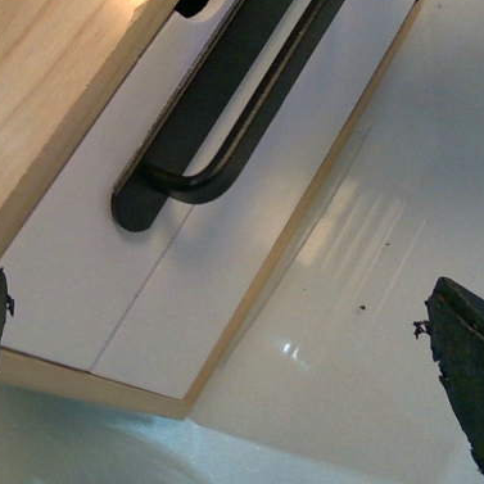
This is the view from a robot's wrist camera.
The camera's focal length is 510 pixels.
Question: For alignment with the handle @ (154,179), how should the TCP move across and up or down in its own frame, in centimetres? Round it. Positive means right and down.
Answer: -1, 3

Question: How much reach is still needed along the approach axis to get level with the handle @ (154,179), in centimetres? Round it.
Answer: 10

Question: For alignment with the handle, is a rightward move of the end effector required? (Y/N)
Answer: N

